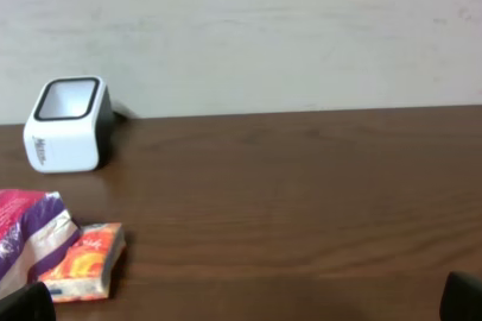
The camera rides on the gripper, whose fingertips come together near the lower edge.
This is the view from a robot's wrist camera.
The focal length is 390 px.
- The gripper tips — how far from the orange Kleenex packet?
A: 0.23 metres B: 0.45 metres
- A: 0.23 metres
